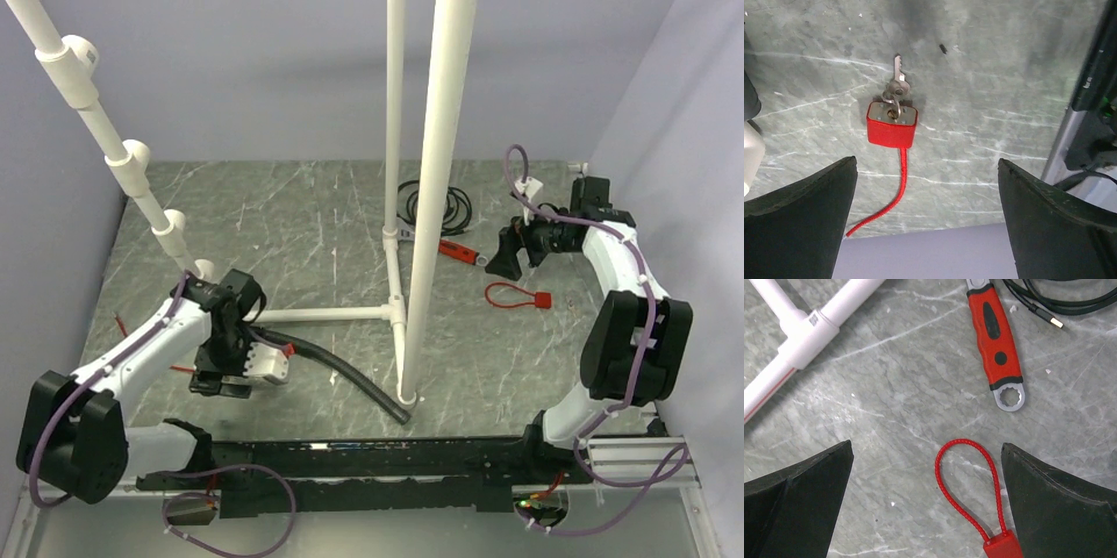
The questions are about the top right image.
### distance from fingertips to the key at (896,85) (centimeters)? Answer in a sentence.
Measured at the fingertips, my distance to the key at (896,85) is 6.0 centimeters.

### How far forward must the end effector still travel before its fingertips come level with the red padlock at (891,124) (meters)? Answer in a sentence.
In the gripper's forward direction, the gap from the tips to the red padlock at (891,124) measures 0.035 meters.

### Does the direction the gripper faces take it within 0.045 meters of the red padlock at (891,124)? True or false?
True

